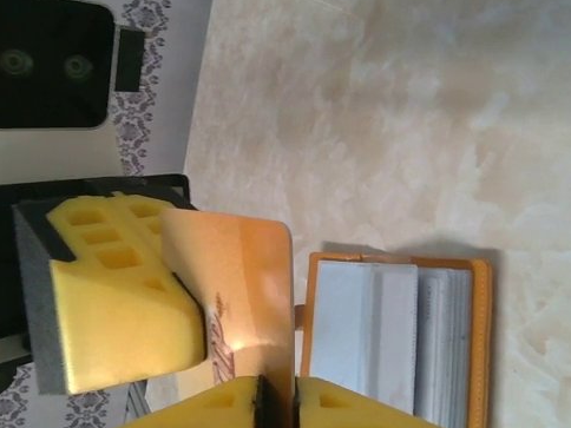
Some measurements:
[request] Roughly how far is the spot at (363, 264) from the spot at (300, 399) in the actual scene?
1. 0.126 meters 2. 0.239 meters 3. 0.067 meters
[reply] 2.
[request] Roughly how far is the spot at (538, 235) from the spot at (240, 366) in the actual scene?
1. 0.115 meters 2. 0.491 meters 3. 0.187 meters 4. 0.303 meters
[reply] 3.
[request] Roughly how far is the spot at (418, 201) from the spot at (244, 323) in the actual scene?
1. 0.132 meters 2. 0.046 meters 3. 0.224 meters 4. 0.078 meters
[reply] 3.
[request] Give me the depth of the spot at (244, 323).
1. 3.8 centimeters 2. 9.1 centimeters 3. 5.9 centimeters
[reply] 2.
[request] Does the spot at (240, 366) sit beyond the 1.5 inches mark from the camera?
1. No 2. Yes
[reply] 2.
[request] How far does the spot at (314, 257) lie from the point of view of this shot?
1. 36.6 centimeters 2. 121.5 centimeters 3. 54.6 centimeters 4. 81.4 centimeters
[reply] 1.
